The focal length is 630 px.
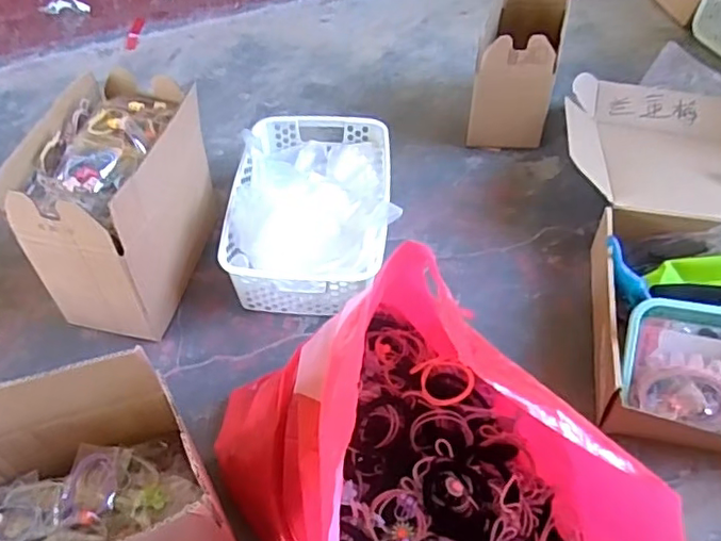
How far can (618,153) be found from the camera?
3.014ft

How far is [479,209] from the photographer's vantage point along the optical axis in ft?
2.974

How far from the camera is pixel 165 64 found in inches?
45.68

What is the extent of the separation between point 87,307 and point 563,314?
569mm

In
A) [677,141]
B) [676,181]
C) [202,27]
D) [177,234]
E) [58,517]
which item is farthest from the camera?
[202,27]

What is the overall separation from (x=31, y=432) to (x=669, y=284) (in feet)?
2.203

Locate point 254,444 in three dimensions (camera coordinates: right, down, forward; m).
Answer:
(-0.103, 0.168, 0.599)

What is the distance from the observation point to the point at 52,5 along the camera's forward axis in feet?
3.731

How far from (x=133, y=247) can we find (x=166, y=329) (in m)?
0.151

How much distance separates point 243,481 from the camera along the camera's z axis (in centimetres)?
60.3

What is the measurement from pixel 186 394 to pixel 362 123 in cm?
44.5

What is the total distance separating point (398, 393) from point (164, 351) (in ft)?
1.022

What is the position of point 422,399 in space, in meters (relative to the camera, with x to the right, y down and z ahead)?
(0.055, 0.116, 0.568)

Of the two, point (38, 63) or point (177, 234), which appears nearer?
point (177, 234)

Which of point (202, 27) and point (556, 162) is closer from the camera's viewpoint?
point (556, 162)

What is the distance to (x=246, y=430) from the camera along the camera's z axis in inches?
24.35

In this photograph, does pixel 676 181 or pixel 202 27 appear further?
pixel 202 27

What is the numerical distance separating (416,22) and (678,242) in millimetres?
718

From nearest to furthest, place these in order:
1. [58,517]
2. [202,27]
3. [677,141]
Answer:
[58,517] < [677,141] < [202,27]

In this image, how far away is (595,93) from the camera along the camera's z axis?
3.361 ft

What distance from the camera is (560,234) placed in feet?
2.870

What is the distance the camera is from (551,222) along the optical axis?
893 mm

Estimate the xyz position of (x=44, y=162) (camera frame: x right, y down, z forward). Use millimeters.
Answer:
(-349, -119, 668)
